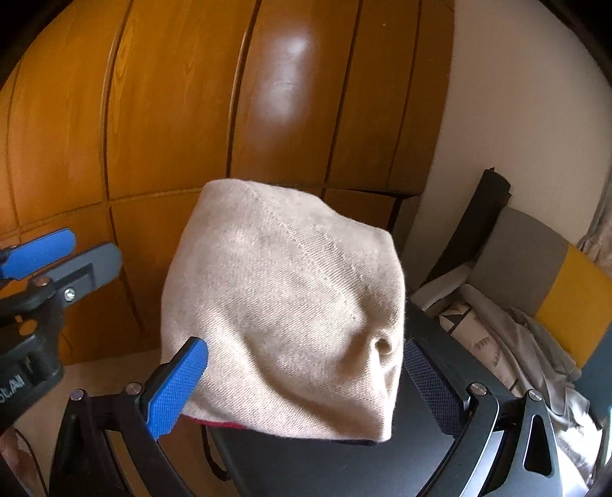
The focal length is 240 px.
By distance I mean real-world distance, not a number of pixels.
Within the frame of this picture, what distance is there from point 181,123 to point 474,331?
1060mm

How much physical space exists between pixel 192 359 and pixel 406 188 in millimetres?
1038

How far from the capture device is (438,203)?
3.440 feet

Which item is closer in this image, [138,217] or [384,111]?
[138,217]

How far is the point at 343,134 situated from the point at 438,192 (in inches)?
26.13

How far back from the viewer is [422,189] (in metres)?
0.970

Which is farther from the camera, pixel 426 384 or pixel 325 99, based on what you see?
pixel 325 99

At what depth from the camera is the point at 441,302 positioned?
2.193 ft

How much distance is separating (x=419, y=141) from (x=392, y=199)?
29.7 centimetres

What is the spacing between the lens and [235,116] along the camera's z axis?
0.519m

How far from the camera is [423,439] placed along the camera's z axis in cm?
27.9

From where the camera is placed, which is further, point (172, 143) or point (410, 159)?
point (410, 159)

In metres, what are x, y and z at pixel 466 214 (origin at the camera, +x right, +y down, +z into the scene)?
(0.810, -0.245, 0.934)

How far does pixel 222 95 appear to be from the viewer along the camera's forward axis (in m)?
0.468

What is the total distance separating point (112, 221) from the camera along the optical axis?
0.495 meters

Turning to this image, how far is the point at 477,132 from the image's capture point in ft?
2.632

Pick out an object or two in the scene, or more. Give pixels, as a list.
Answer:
- black chair seat [344,470]

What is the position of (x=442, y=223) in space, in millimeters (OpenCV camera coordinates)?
(767, -224, 1114)
